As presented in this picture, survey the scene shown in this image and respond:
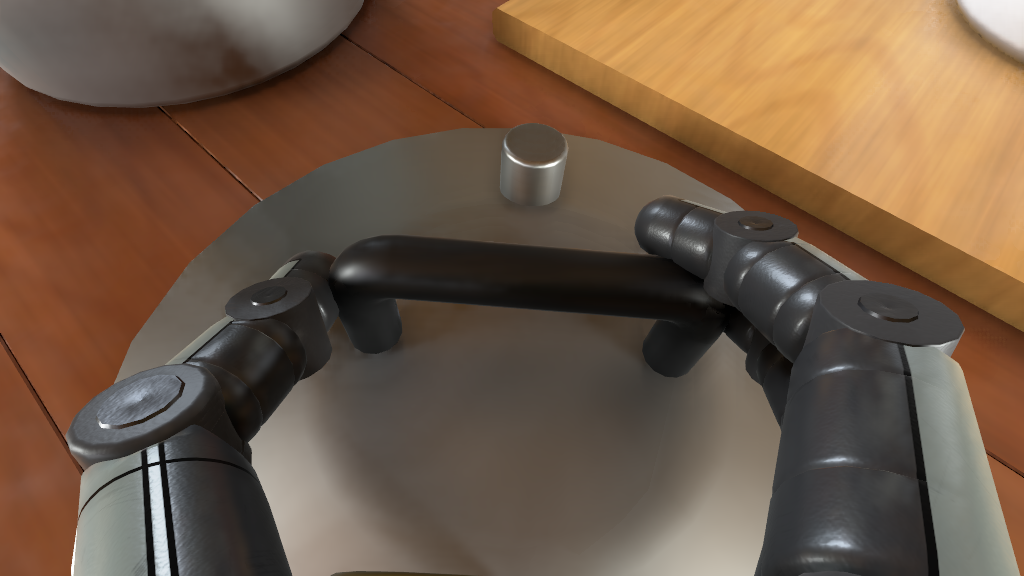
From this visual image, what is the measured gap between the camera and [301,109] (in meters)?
0.285

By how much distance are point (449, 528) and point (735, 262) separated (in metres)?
0.090

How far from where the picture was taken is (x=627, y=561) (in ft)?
0.377

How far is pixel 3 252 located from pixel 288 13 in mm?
191

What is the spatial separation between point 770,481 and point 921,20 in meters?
0.338

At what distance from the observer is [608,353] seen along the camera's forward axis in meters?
0.144

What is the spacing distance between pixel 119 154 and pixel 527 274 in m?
0.282

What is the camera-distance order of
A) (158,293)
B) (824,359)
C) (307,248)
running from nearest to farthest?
(824,359) < (307,248) < (158,293)

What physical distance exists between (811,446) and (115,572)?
78 millimetres

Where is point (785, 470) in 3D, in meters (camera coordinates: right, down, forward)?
(0.031, 0.021, 0.053)

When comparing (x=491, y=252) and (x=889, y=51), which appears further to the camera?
(x=889, y=51)

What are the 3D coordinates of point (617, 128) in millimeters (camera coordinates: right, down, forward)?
(62, -94, 279)

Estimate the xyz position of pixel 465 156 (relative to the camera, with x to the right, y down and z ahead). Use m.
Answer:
(-0.021, -0.058, 0.209)

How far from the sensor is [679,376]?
14.1 cm

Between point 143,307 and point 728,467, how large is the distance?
24.7cm

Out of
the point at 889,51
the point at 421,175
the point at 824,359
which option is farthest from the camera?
the point at 889,51

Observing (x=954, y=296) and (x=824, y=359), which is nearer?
(x=824, y=359)

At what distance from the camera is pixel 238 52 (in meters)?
0.270

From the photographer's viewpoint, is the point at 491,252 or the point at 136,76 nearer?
the point at 491,252

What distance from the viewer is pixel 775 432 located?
0.140 m

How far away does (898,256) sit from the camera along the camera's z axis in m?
0.229

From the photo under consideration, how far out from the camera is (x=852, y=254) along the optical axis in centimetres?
23.4

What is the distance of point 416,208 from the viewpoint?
0.178 m
